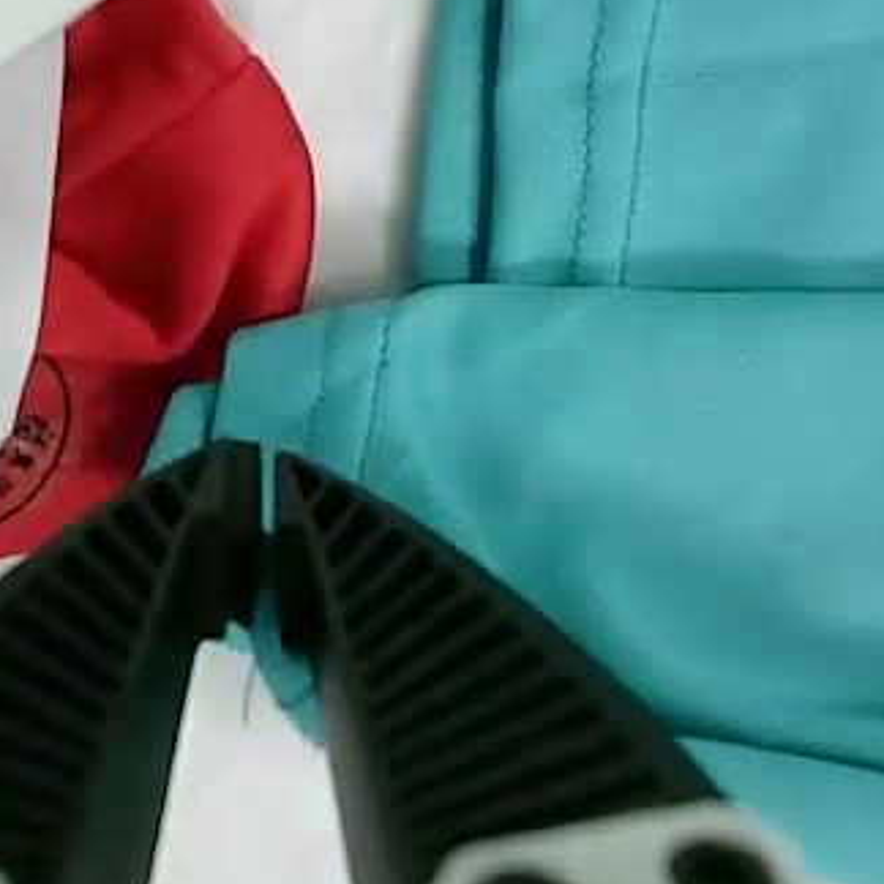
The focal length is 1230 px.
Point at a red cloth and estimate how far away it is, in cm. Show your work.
Pixel: (175, 236)
Endpoints: (48, 256), (296, 309)
Size in the image = √((296 - 48)² + (309 - 256)²) = 254 px
Physical size ≈ 3.4 cm
Depth = focal length · physical size / size in the image = 1230 · 3.4 / 254 = 16.5 cm
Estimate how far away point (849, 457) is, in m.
0.168
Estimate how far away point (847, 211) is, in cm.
17.2
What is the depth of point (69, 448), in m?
0.164
